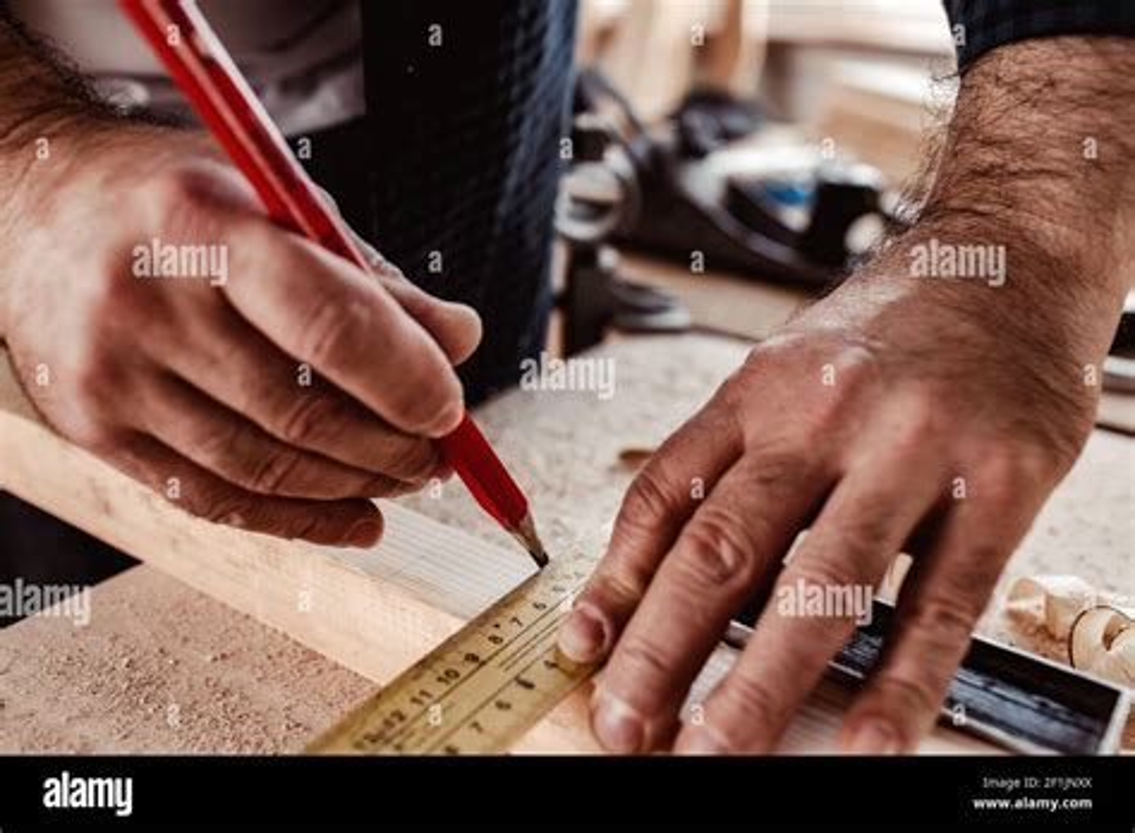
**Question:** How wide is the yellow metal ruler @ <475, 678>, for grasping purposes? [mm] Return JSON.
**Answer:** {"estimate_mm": 31}

